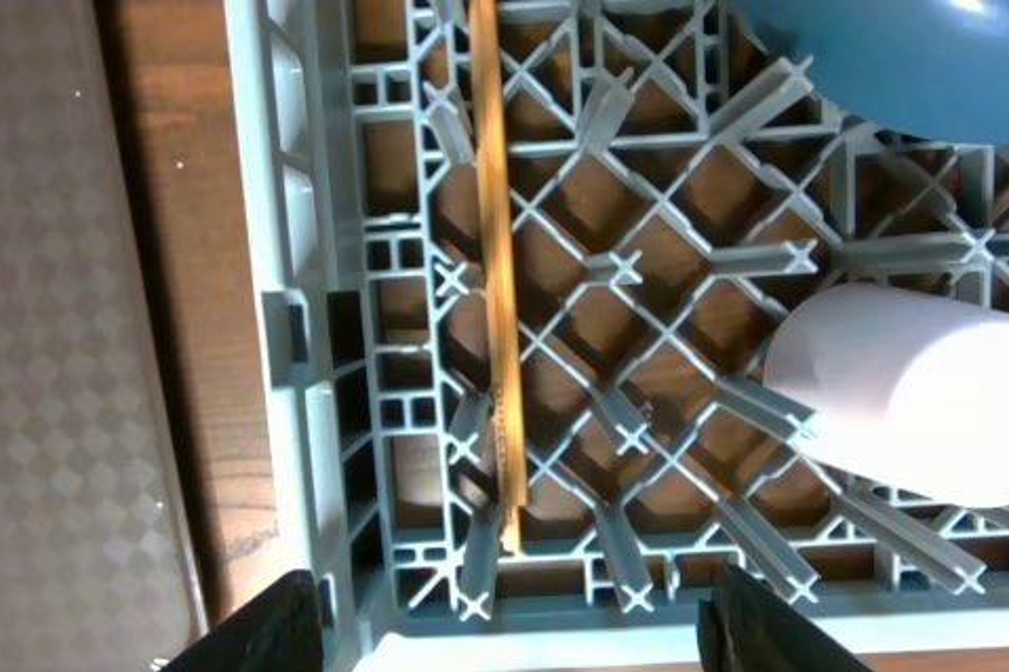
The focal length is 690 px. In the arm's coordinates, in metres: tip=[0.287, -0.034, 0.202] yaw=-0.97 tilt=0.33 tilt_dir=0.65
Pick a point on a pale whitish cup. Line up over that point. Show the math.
Pale whitish cup: at (944, 388)
Where the gripper would land: (511, 416)
Offset right in the picture ~ 0.124 m
Offset up in the picture ~ 0.024 m
Picture right, in the arm's axes = (cos(yaw), sin(yaw)) = (cos(-0.97), sin(-0.97)) = (0.565, -0.825)
Picture up, in the arm's axes = (-sin(yaw), cos(yaw)) = (0.825, 0.565)
Move = offset right * picture right + offset up * picture up = 0.124 * (0.565, -0.825) + 0.024 * (0.825, 0.565) = (0.090, -0.089) m
New position = tip + move = (0.287, -0.034) + (0.090, -0.089) = (0.377, -0.123) m
Length of the move = sqrt(0.090**2 + (-0.089)**2) = 0.127 m
Lined up before the move (within 0.02 m)? 0.127 >= 0.02, so no
